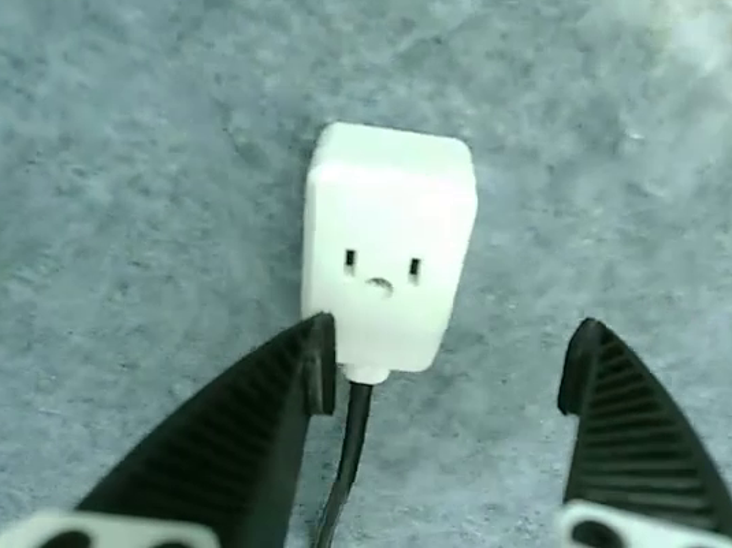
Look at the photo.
Range to the white outlet socket in m?
The depth is 0.116 metres.

How wide is the white outlet socket from the gripper's point of view in m?
My estimate is 0.031 metres.

